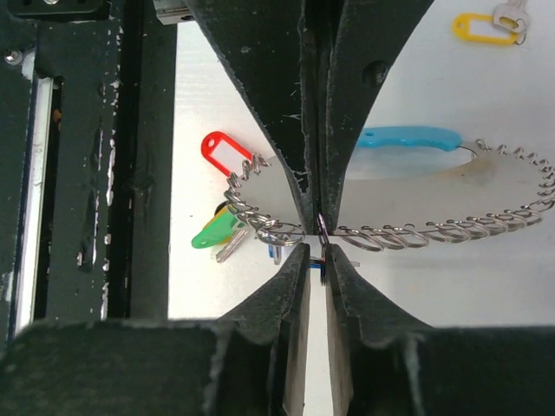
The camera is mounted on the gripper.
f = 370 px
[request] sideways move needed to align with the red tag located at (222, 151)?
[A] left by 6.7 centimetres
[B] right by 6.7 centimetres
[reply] [A] left by 6.7 centimetres
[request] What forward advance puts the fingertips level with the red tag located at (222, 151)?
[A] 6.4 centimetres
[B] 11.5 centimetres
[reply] [B] 11.5 centimetres
